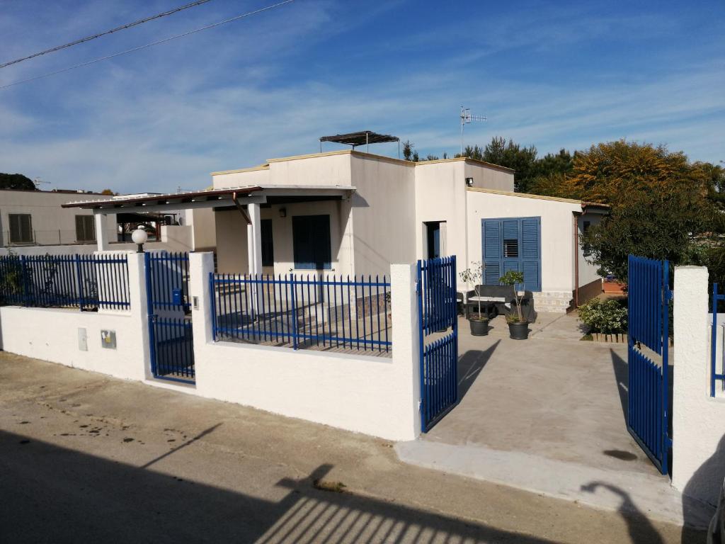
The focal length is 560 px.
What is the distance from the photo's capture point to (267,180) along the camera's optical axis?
52.8 ft

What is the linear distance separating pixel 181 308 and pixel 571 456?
250 inches

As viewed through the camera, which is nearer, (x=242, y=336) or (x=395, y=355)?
(x=395, y=355)

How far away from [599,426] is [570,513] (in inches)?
85.2

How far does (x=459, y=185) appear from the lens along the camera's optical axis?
16203 millimetres

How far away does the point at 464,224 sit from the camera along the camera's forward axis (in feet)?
53.0

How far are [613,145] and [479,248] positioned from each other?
16.3 metres

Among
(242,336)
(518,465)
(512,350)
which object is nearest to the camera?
(518,465)

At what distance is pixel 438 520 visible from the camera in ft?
15.3

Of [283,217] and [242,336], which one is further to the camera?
[283,217]

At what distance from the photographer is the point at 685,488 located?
16.0 feet

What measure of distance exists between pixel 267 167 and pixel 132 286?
7.83 metres

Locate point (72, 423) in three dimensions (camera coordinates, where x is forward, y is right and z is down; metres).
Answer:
(7.31, -3.76, 1.96)

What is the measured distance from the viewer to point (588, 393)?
7.89 meters

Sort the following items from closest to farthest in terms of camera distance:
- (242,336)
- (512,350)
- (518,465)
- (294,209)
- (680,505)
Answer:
(680,505), (518,465), (242,336), (512,350), (294,209)

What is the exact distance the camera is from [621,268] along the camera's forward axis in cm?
1057

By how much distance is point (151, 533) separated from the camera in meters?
4.57

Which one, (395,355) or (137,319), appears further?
(137,319)

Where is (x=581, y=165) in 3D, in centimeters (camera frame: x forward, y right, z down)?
(2925, 1138, -553)

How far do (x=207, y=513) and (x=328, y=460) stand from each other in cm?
148

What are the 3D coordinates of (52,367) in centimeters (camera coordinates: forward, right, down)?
(1016, -560, 172)

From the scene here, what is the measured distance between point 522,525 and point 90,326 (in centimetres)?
799

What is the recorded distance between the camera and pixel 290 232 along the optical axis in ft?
50.9
